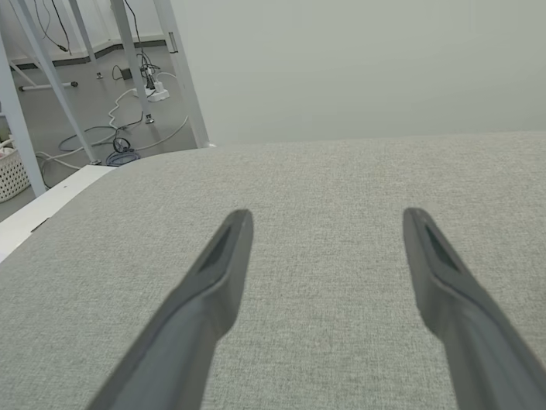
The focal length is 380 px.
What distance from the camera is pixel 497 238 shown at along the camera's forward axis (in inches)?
10.09

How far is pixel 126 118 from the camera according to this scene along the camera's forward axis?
178.7 cm

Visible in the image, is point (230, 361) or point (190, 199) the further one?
point (190, 199)

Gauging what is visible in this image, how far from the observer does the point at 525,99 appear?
22.92 inches

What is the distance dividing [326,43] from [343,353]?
1.751 ft

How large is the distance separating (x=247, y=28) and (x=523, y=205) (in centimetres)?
51.9

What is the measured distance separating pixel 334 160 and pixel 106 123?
64.16 inches

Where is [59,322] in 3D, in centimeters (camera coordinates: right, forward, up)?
(-15.2, 28.3, -8.4)

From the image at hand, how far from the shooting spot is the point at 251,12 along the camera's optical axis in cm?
61.2

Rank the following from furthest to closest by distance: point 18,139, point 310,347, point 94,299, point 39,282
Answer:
point 18,139 → point 39,282 → point 94,299 → point 310,347

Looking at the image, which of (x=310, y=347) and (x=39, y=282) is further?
(x=39, y=282)

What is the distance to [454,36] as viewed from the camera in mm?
555

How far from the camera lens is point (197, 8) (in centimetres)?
63.0

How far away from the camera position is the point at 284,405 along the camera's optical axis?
20.0 centimetres

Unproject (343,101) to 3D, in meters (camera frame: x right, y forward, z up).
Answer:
(0.127, 0.662, 0.188)

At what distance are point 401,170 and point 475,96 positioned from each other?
1.178ft

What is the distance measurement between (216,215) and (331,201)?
4.13 inches

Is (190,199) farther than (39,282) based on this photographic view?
Yes

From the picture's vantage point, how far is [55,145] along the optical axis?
1634mm

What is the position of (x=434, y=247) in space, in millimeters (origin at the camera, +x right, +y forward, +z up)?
(39, 87, -10)

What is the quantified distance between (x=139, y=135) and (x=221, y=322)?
5.383 ft

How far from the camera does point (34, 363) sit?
258mm

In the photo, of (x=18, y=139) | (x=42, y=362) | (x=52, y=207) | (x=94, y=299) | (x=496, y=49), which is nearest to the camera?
(x=42, y=362)
